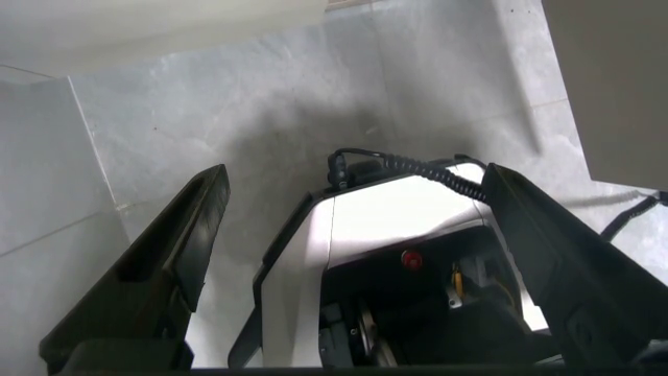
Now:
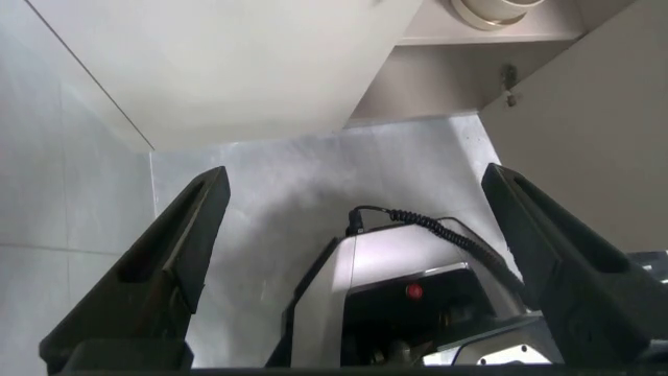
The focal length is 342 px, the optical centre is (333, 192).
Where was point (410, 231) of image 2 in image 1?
[410, 184]
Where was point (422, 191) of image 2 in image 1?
[439, 95]
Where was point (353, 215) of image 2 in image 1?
[333, 162]
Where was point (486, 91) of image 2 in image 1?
out of view
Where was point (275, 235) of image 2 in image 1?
[248, 166]
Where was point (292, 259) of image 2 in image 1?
[273, 193]
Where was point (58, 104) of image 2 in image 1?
out of view
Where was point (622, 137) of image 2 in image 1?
out of view
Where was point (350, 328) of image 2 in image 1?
[330, 297]
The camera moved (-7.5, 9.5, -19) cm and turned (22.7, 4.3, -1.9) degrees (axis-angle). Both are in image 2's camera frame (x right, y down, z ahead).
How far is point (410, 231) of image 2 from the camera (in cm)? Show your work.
Same point in image 1: (410, 184)
Lens distortion: small
With the camera's turn undone = (410, 184) rotated by (-22.7, -4.3, 1.9) degrees = (386, 327)
Shift in y = 327 − 231 = 96 px
Pixels from centre = 327 − 192 = 135 px
Depth = (focal length × move down − pixels from centre × move ahead) / shift = (342 × 9.5 − 135 × (-19)) / 96 = (3249 − (-2565)) / 96 = 5814 / 96 = 60.6 cm
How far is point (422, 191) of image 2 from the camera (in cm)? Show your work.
Same point in image 1: (439, 95)
Lens distortion: small
With the camera's turn undone = (439, 95) rotated by (-22.7, -4.3, 1.9) degrees = (409, 237)
Shift in y = 237 − 191 = 46 px
Pixels from centre = 237 − 192 = 45 px
Depth = (focal length × move down − pixels from centre × move ahead) / shift = (342 × 9.5 − 45 × (-19)) / 46 = (3249 − (-855)) / 46 = 4104 / 46 = 89.2 cm
